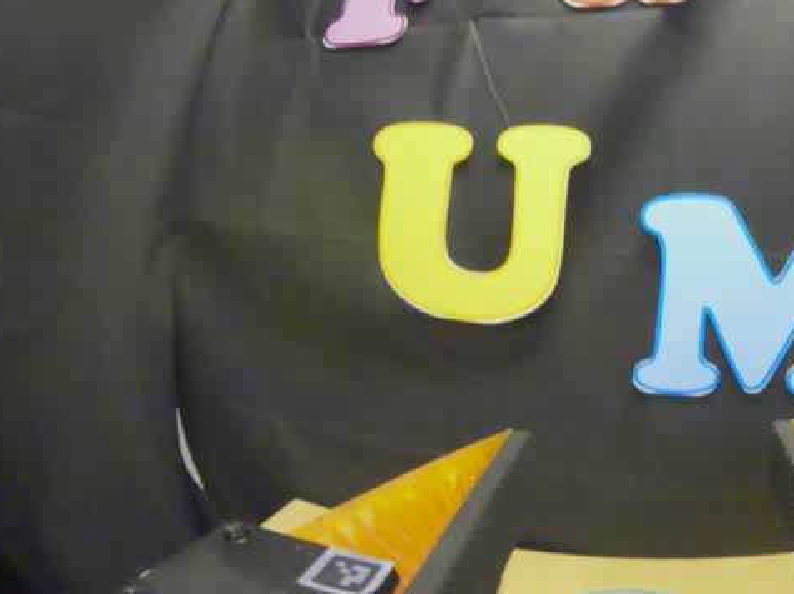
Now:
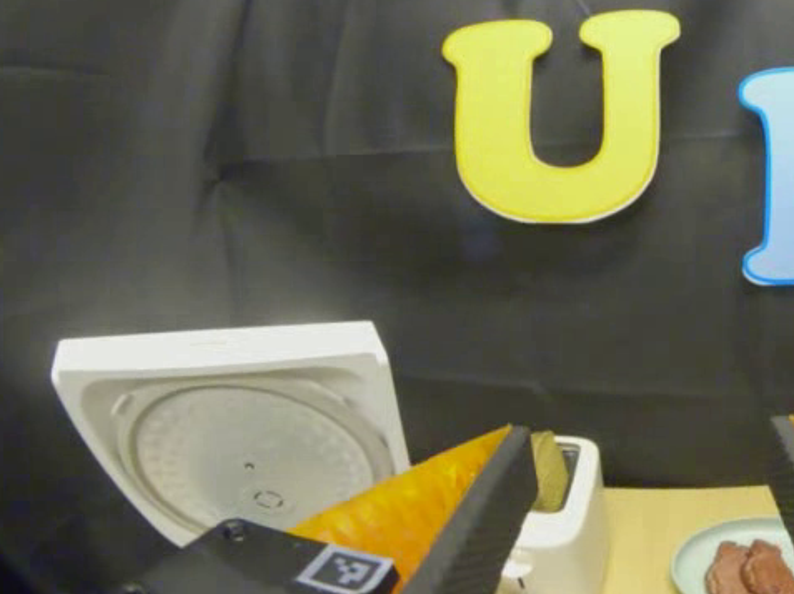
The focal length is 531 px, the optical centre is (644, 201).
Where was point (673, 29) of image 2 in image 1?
[583, 148]
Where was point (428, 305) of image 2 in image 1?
[352, 378]
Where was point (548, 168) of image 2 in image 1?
[460, 271]
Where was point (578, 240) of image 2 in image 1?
[488, 335]
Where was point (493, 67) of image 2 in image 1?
[417, 168]
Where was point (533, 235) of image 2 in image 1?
[447, 327]
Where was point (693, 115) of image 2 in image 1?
[598, 231]
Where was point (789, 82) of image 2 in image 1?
[690, 208]
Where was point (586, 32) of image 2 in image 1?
[503, 144]
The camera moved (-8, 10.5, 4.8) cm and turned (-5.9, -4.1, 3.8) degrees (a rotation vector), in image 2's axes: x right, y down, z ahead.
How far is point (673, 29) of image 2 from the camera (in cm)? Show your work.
Same point in image 1: (583, 148)
Lens distortion: too large to triangulate
Depth ≈ 72.0 cm
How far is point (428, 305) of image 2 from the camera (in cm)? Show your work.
Same point in image 1: (352, 378)
Lens distortion: too large to triangulate
Depth ≈ 75.9 cm
